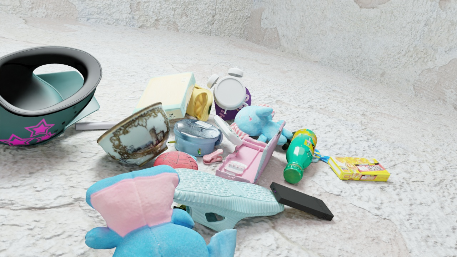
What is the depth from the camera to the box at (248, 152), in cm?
78.8
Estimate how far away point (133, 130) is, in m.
0.655
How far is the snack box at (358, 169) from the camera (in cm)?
89.3
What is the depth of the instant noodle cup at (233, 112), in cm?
112.3
